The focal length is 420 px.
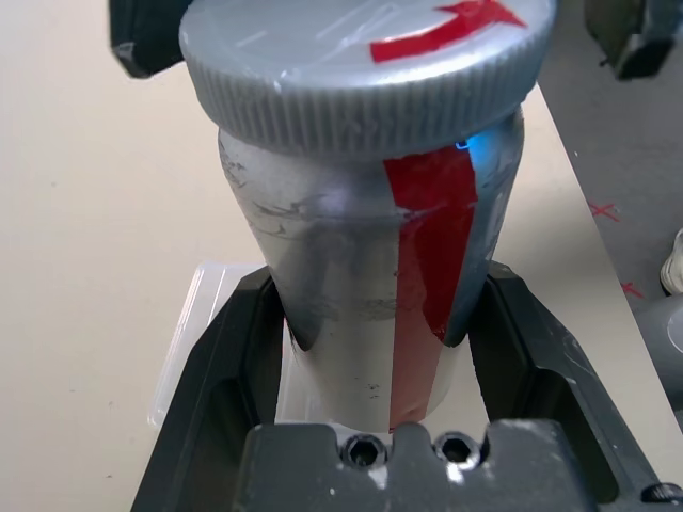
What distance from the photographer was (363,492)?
63 millimetres

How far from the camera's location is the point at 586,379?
0.08 metres

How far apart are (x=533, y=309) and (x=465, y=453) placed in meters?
0.04

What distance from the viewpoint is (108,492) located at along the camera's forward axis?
0.21 meters

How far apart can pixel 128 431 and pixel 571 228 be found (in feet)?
1.04

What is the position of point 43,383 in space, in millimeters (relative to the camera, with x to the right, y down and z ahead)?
(-178, 74, 249)

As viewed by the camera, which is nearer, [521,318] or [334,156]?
[334,156]

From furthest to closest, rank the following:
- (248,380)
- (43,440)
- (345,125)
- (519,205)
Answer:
(519,205)
(43,440)
(248,380)
(345,125)

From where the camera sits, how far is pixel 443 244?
0.257ft

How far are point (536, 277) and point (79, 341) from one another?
0.988ft

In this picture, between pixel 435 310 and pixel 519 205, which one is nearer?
pixel 435 310

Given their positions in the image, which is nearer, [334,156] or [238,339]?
[334,156]

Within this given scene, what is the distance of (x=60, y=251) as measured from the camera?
0.31 meters

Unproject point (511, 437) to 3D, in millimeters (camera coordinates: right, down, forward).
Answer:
(28, 30, 70)

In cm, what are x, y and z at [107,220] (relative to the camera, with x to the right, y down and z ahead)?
(-18.5, -3.0, 33.1)

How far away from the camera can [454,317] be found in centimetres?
10.1

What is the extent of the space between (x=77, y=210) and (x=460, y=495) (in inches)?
14.48

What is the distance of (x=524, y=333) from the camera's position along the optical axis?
3.63 inches

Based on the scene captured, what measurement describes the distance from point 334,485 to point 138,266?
0.28m

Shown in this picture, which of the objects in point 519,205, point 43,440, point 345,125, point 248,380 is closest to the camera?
point 345,125

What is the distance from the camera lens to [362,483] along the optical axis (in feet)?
0.21

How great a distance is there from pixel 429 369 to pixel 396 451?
0.163 feet

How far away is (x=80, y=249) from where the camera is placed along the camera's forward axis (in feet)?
1.03
